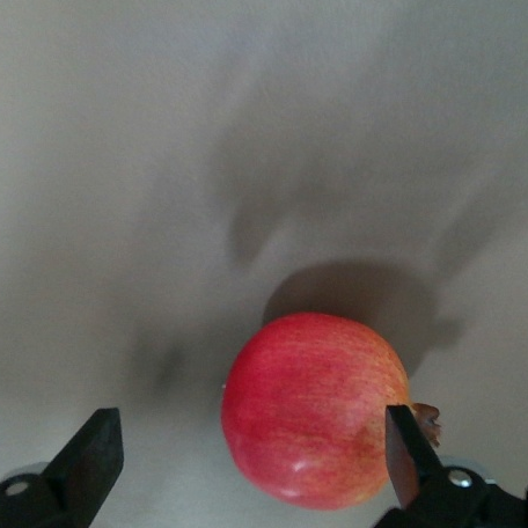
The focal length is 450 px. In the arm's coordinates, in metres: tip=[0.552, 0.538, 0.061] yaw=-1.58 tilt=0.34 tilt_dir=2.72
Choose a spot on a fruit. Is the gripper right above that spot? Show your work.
Fruit: pixel (314, 408)
Going straight down, the gripper lands at: (254, 415)
Offset right in the picture ~ 0.022 m
Offset up in the picture ~ 0.006 m
Picture right, in the arm's axes = (cos(yaw), sin(yaw)) = (cos(-1.58), sin(-1.58)) = (-0.009, -1.000)
Picture up, in the arm's axes = (-sin(yaw), cos(yaw)) = (1.000, -0.009)
Move = offset right * picture right + offset up * picture up = 0.022 * (-0.009, -1.000) + 0.006 * (1.000, -0.009) = (0.006, -0.022) m
New position = tip + move = (0.552, 0.538) + (0.006, -0.022) = (0.558, 0.516) m
Length of the move = sqrt(0.006**2 + (-0.022)**2) = 0.023 m
Lined up (within 0.02 m)? 0.023 >= 0.02, so no
